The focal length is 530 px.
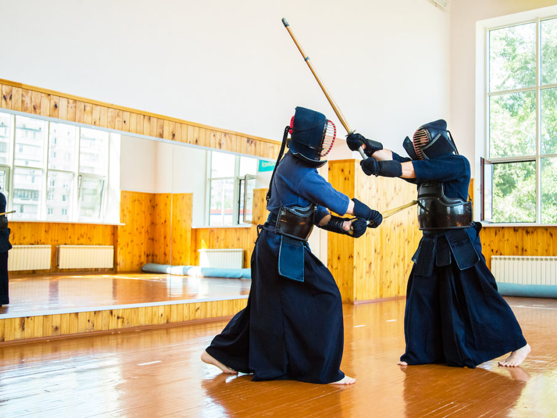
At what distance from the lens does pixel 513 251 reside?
897 centimetres

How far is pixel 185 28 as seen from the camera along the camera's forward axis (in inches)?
192

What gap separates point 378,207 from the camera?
734 centimetres

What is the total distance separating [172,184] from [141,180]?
0.31 metres

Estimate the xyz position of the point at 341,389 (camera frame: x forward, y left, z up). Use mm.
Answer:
(2670, -316, -904)

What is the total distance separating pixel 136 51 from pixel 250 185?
72.1 inches

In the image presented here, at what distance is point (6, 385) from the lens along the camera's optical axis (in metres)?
2.74

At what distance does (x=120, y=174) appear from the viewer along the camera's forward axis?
4695 millimetres

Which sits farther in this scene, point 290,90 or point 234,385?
point 290,90

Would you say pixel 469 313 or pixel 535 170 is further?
pixel 535 170

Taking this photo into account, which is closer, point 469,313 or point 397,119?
point 469,313

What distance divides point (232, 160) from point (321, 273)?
2871 millimetres

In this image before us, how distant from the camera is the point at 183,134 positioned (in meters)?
4.93

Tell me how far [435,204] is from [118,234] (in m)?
2.83

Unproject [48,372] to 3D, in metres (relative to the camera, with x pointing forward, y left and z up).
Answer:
(3.02, 1.29, -0.92)

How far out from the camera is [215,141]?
5198mm

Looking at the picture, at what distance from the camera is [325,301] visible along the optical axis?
8.98 ft

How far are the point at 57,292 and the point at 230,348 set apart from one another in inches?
79.3

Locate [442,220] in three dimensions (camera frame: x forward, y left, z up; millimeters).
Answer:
(3231, -1002, -71)

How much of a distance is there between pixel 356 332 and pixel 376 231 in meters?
2.93

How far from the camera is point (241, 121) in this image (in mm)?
5435

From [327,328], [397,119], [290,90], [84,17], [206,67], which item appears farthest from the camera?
[397,119]

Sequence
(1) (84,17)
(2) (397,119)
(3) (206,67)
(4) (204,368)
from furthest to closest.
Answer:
1. (2) (397,119)
2. (3) (206,67)
3. (1) (84,17)
4. (4) (204,368)
